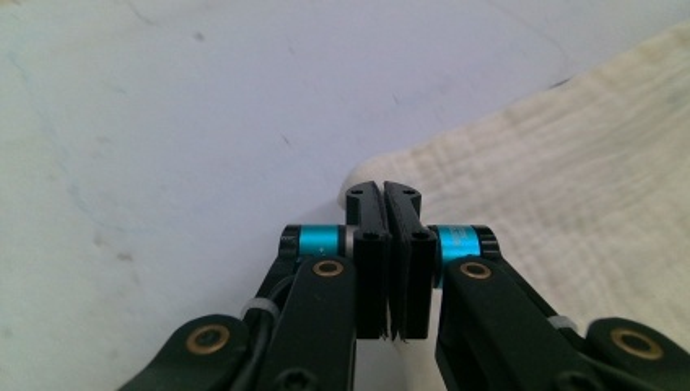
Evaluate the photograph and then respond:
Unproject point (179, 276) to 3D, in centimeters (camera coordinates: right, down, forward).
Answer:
(-6.4, 3.1, 13.6)

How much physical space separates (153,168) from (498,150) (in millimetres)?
166

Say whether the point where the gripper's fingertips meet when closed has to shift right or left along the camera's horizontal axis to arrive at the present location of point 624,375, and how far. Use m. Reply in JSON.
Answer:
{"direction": "right", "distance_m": 0.029}

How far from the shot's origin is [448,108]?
194mm

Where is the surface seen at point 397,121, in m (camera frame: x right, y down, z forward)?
(0.028, -0.039, 0.186)

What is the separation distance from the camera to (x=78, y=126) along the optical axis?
0.568ft

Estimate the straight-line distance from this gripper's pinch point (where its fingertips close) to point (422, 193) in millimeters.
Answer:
55

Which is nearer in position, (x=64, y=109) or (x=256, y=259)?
(x=256, y=259)

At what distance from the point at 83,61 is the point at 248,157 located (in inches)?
4.79

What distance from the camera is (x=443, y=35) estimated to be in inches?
9.12

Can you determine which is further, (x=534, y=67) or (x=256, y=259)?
(x=534, y=67)

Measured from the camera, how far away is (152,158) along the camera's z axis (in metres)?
0.165

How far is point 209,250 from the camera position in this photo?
14.2 cm

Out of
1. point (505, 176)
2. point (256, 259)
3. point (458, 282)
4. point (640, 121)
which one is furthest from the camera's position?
point (640, 121)

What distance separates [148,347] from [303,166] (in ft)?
0.308

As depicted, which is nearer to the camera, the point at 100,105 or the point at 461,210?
the point at 461,210

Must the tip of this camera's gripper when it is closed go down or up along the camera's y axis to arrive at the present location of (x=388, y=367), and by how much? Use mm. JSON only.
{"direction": "down", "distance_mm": 52}

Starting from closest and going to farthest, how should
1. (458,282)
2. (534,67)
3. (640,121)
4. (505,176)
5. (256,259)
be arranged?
1. (458,282)
2. (256,259)
3. (505,176)
4. (640,121)
5. (534,67)

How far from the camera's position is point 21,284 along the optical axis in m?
0.131

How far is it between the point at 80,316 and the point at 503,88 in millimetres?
230

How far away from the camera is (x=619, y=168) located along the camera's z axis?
0.579 ft

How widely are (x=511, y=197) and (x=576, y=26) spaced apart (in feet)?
0.558

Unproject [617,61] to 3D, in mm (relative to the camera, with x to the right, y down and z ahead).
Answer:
(174, -86, 224)

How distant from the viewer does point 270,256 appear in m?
0.142

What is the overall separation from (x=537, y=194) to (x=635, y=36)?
0.176 metres

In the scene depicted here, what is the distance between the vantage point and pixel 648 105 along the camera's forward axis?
20.2 centimetres

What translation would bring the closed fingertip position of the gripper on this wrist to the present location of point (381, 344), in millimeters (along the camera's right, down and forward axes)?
(3, 46, 13)
